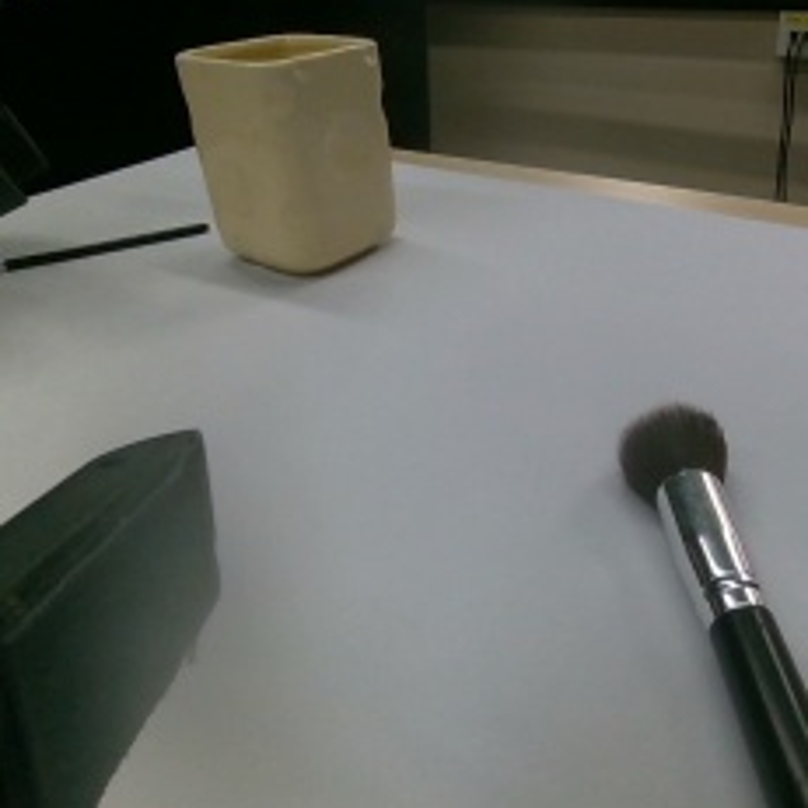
Against the makeup brush seen at <669, 452>, is the cup seen at <288, 131> nearer to or farther from the camera? Reply closer or farther. Farther
What horizontal direction, left or right, takes the makeup brush seen at <669, 452> to the cup seen at <288, 131> in this picture? Left
Is the cup seen at <288, 131> too broad to fit between fingers with a 6.3 cm opening? (Y/N) Y
If the cup seen at <288, 131> were slid to the makeup brush seen at <669, 452>, which way would it move in the image, down or up? Down
